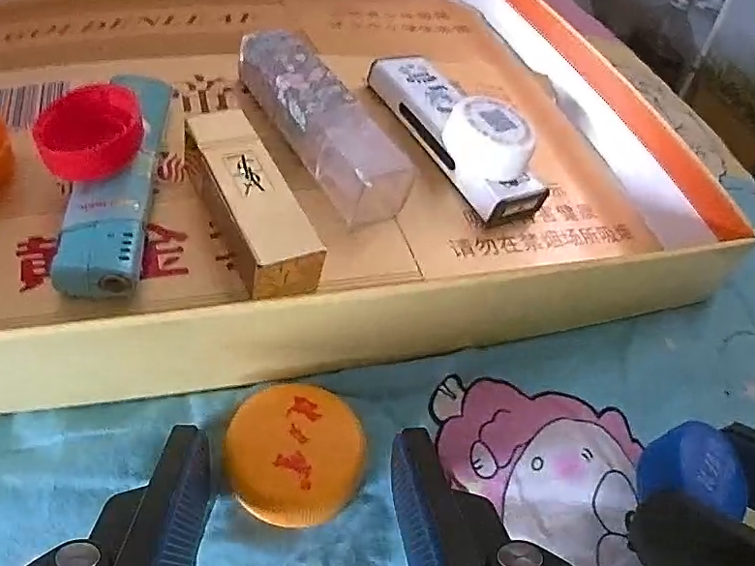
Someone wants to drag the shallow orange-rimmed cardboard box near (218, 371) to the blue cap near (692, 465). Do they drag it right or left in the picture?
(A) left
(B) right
(B) right
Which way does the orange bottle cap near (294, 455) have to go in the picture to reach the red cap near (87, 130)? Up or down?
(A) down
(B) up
(B) up
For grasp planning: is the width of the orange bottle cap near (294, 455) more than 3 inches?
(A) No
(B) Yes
(A) No
